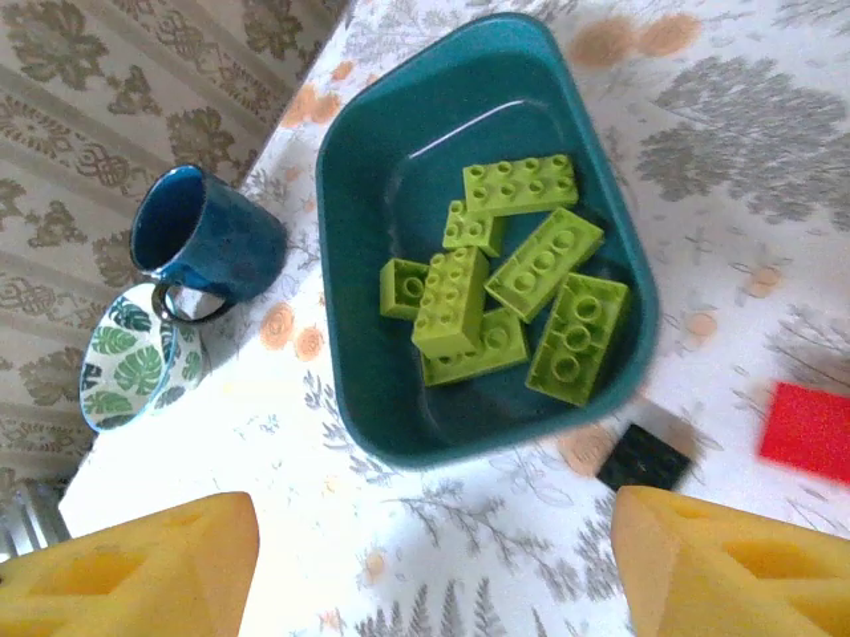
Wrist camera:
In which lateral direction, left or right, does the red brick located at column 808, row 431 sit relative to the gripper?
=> right
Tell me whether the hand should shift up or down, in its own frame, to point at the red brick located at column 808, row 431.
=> down
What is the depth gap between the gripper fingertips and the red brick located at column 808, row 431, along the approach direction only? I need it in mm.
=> 88 millimetres
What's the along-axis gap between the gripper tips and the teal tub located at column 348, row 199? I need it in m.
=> 0.280 metres
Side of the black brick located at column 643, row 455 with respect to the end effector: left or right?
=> right
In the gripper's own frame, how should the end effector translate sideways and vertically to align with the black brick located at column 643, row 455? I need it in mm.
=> right: 97 millimetres, down: 83 millimetres
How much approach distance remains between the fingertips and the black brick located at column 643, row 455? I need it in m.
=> 0.115 metres
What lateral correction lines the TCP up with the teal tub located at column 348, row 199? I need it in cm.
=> left: 5.3 centimetres
